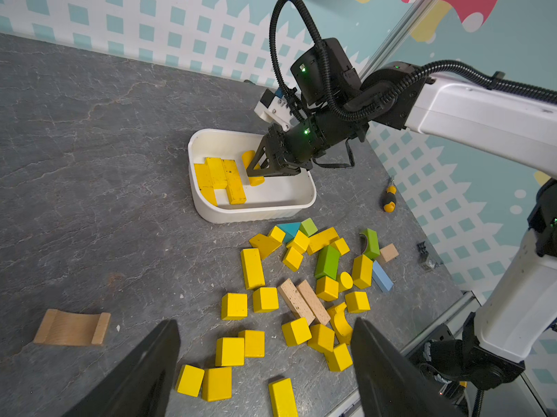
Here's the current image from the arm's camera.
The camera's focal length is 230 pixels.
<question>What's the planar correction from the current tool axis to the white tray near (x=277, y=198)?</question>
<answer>3.2 cm to the right, then 13.1 cm down</answer>
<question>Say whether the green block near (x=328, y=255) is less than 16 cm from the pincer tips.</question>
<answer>no</answer>
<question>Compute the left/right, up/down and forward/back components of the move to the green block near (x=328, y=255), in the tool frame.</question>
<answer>12.9 cm to the right, then 20.2 cm down, then 29.9 cm forward</answer>
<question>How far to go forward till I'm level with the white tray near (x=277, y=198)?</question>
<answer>38.8 cm</answer>
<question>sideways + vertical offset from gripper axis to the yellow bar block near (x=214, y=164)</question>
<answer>9.2 cm to the left, then 5.3 cm down</answer>
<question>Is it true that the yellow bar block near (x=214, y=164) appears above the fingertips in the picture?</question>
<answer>yes</answer>
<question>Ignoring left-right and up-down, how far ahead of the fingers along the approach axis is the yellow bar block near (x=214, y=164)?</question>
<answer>37.4 cm</answer>
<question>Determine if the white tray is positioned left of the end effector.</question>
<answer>no</answer>
